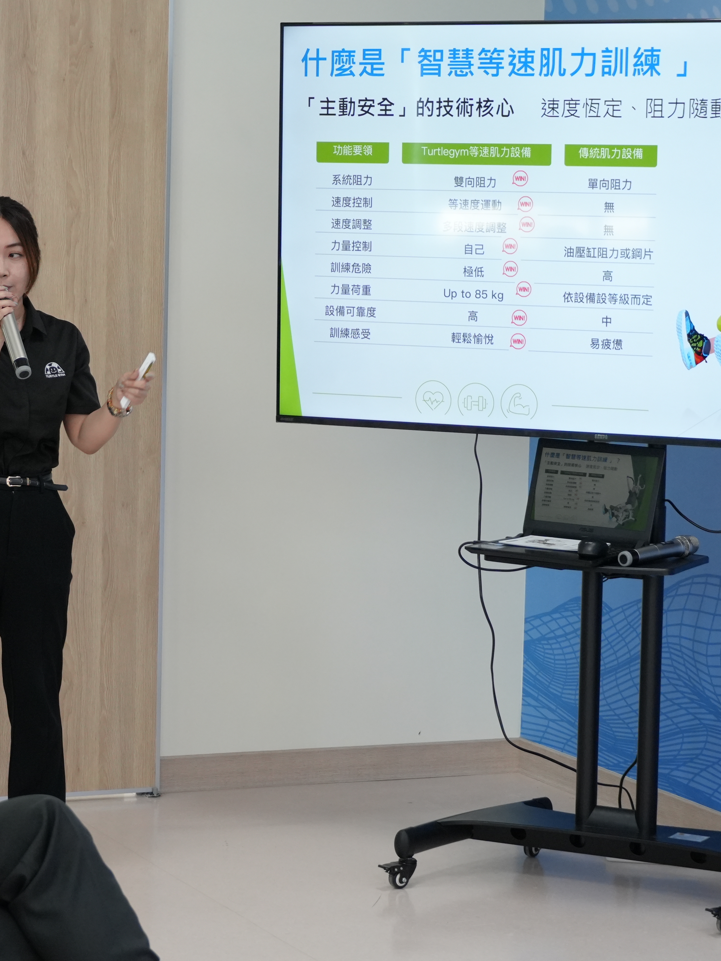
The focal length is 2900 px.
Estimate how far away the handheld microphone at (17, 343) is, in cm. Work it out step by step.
Edges: (5, 315), (26, 378)
Real size across the view ≈ 14.1 cm
Apparent size = √((26 - 5)² + (378 - 315)²) = 66 px
Distance = focal length × real size / apparent size = 2900 × 14.1 / 66 = 619.5 cm
